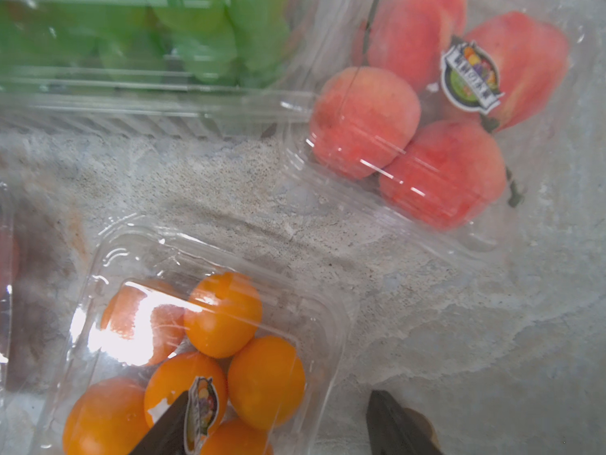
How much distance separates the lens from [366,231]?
0.455 feet

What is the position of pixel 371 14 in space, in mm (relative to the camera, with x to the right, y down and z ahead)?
(26, -78, 116)

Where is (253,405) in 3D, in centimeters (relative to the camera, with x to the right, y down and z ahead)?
(-1.9, 6.3, 9.8)

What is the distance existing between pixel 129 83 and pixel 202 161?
54 millimetres

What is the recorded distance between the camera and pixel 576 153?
0.529ft

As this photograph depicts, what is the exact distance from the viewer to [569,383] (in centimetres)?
15.2

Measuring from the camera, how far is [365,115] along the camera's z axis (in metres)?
0.107

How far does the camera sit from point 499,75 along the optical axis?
114 millimetres

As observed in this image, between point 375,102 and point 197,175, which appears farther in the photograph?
point 197,175

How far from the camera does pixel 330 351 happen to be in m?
0.131

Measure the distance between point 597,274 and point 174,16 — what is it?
221 mm

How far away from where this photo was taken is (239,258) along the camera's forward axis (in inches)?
5.13

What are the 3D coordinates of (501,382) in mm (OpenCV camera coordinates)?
(104, 76, 147)

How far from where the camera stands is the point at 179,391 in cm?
9.4

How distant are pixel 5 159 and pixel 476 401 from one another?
26.1 centimetres

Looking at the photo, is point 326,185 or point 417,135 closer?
point 417,135

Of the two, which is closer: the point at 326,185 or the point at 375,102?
the point at 375,102

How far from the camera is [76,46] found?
6.8 centimetres

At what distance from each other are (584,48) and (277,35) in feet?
0.594

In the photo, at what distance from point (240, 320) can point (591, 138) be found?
8.03 inches

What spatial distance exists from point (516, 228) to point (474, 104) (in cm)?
7.8
